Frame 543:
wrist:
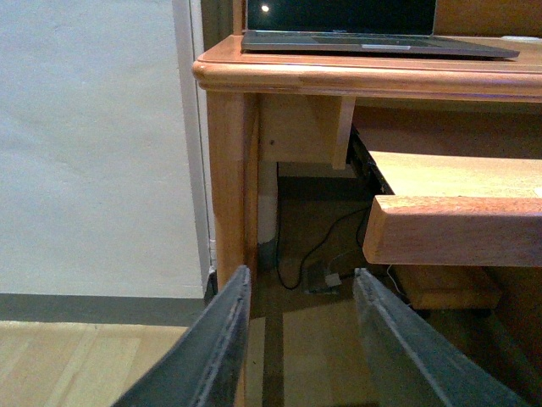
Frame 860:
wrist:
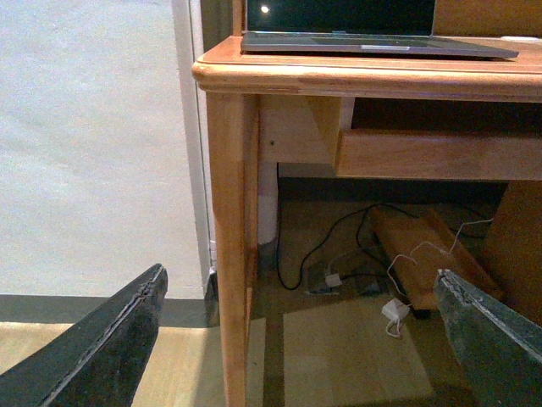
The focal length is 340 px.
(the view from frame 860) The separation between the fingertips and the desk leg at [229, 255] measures 34.6 cm.
